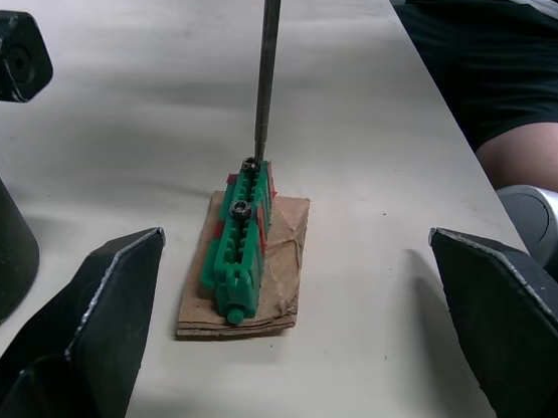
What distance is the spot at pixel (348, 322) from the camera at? About 9.5 centimetres
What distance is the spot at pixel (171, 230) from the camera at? About 11.2 centimetres
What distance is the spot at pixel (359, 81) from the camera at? About 18.2 centimetres
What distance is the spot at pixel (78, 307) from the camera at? About 6.0 centimetres
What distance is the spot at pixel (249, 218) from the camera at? About 9.4 centimetres
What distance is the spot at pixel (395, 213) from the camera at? About 12.2 centimetres
